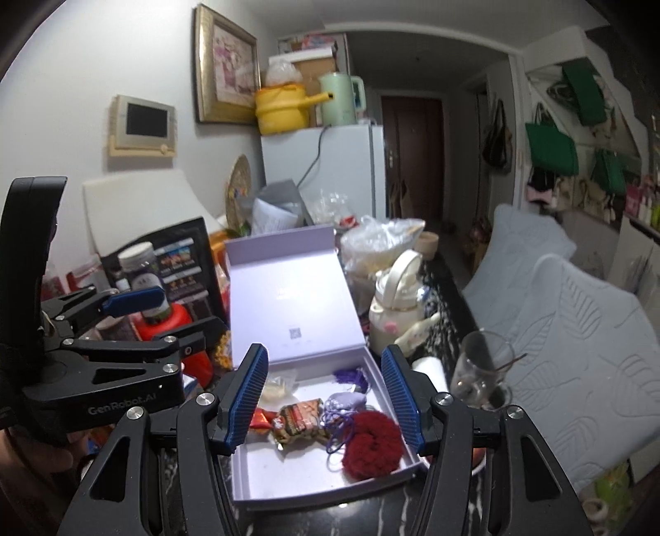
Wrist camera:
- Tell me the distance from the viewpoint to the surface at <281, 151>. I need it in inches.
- 37.6 inches
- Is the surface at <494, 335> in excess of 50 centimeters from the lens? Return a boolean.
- False
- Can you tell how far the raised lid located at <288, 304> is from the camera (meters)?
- 0.456 meters
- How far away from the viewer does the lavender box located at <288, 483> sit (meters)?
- 0.257 meters
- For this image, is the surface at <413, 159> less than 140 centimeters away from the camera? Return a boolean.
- False
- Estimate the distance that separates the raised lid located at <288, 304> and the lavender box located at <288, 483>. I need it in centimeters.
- 30.1 centimeters
